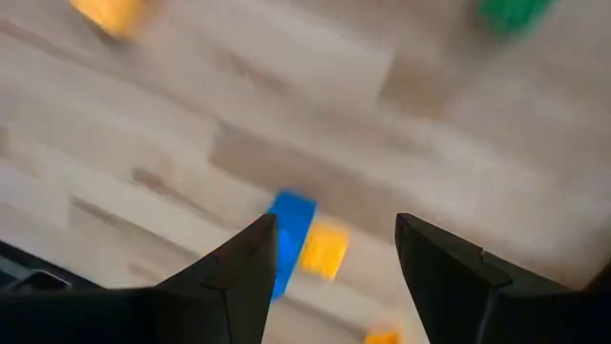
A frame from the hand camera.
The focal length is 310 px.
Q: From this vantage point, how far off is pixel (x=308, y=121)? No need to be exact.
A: roughly 23 centimetres
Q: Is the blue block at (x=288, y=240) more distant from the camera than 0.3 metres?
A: nope
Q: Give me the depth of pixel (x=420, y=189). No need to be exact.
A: roughly 23 centimetres
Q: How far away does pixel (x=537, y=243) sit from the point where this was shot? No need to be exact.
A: roughly 23 centimetres
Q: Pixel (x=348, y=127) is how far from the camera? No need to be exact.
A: roughly 22 centimetres
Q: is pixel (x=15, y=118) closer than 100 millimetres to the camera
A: nope
